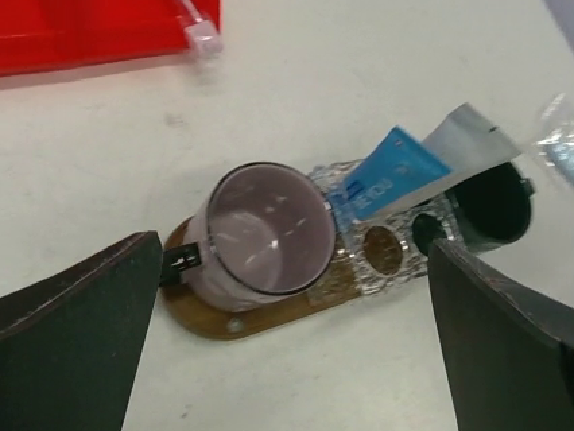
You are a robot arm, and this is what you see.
- Guess how far point column 534, row 313 is from the lens. Report lengths in cm. Leave out the unit.
= 8.9
- Point column 359, row 361 is less than 100 cm from camera, true?
= yes
- Which has the larger distance to the camera, point column 328, row 418 or point column 396, row 116?
= point column 396, row 116
- Can you measure point column 271, row 332 to point column 212, row 20? Report lengths in cm. Leave out the unit.
= 26.5
- How far is it from point column 328, row 418 over to point column 116, row 202? Report lengths in cm. Leave out the unit.
= 23.9
